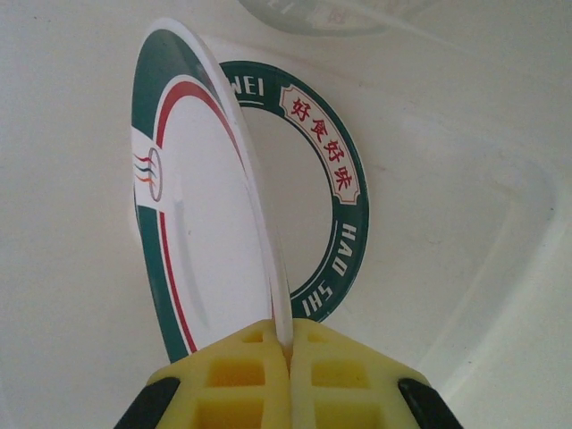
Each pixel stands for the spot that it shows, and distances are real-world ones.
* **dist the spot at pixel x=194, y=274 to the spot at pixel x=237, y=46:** 0.149 m.
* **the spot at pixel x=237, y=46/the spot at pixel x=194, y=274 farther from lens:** The spot at pixel x=237, y=46.
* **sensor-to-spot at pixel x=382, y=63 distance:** 0.194 m.
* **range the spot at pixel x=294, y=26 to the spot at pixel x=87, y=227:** 0.281 m.
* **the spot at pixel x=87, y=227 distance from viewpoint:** 0.355 m.
